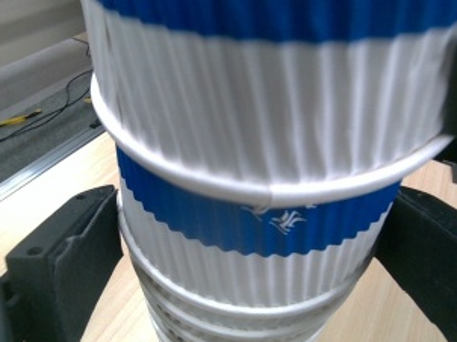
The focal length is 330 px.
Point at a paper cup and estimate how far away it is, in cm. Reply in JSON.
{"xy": [262, 90], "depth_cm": 3.9}
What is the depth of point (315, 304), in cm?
7.2
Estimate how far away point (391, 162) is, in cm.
4.9
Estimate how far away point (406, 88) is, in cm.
4.1
